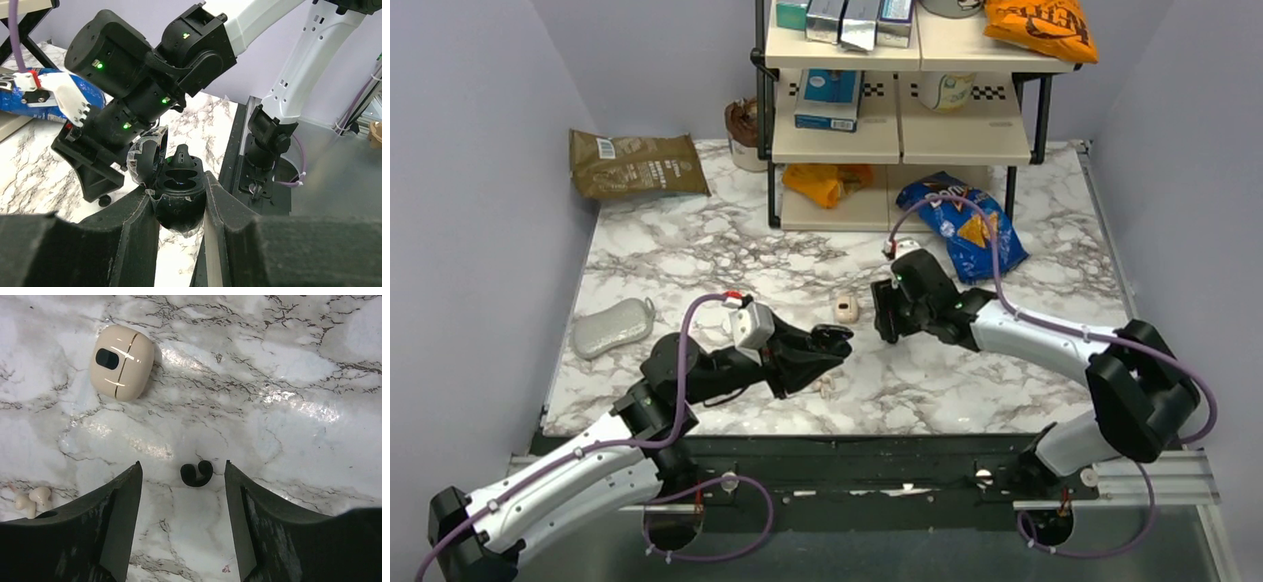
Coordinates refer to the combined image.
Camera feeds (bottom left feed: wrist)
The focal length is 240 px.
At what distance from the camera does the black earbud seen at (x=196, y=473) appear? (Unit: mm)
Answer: 200 mm
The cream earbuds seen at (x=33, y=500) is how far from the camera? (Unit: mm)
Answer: 212 mm
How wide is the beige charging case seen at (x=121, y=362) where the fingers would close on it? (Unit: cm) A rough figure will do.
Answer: 4 cm
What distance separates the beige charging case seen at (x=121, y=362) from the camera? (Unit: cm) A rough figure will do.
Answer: 17 cm
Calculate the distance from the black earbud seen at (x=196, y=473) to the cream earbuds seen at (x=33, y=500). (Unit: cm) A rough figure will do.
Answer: 15 cm
